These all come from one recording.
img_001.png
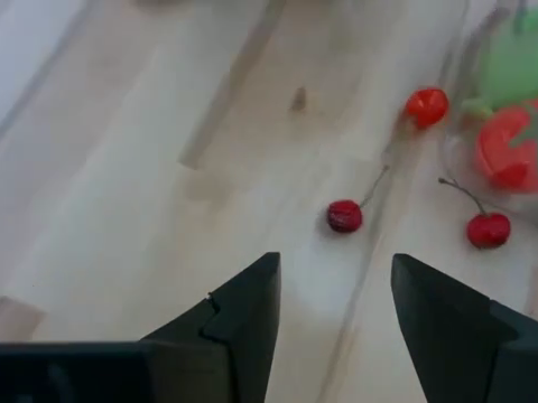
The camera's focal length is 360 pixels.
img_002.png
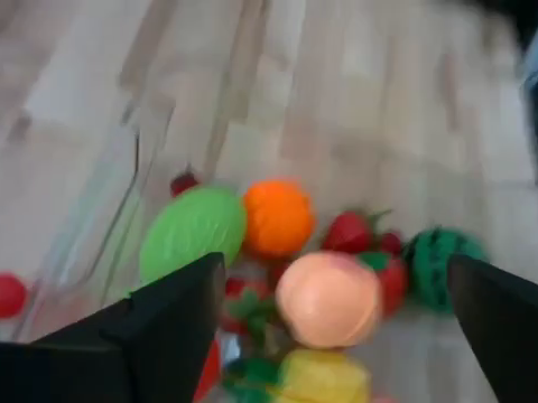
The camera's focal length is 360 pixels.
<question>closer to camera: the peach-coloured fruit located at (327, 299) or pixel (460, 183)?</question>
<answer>peach-coloured fruit located at (327, 299)</answer>
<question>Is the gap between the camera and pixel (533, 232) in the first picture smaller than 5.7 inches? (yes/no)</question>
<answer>no</answer>
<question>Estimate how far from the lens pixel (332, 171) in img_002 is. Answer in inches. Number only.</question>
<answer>12</answer>
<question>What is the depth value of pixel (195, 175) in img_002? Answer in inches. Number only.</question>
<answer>11</answer>
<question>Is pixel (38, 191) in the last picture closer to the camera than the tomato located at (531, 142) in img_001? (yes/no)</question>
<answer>no</answer>
